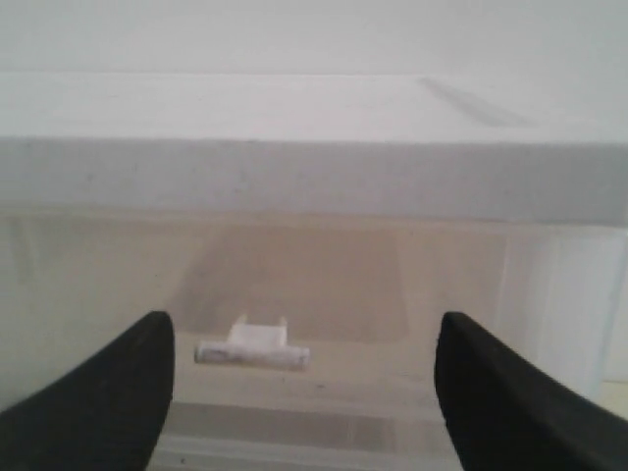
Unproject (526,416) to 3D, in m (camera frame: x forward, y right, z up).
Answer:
(0.077, 0.034, -0.032)

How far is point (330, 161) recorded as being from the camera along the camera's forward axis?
0.109m

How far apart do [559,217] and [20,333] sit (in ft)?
0.513

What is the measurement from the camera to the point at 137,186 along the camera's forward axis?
4.59 inches

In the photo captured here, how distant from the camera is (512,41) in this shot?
1.053ft

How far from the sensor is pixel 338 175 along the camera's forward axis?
0.360ft

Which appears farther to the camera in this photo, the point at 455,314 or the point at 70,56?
the point at 70,56

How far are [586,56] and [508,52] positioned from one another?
49mm

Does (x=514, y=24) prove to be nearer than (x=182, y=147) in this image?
No

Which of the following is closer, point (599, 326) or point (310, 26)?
point (599, 326)

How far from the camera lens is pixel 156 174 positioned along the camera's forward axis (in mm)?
115

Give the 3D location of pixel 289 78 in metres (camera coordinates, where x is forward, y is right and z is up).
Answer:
(0.338, -0.016, 0.096)

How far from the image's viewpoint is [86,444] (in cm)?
7.5

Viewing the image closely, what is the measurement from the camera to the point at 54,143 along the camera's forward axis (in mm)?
116

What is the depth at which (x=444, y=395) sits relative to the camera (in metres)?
0.114

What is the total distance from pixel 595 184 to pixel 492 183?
2.1cm

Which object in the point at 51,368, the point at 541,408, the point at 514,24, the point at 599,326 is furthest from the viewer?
the point at 514,24

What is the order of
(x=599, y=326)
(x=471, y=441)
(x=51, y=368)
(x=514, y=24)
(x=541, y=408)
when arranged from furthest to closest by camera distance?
1. (x=514, y=24)
2. (x=51, y=368)
3. (x=599, y=326)
4. (x=471, y=441)
5. (x=541, y=408)

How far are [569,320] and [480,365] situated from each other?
0.162ft

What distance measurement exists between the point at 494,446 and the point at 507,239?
0.158 ft

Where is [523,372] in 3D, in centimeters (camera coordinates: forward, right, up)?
(8.8, 3.8, -2.8)

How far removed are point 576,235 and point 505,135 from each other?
3.0 cm

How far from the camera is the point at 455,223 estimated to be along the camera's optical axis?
0.110m
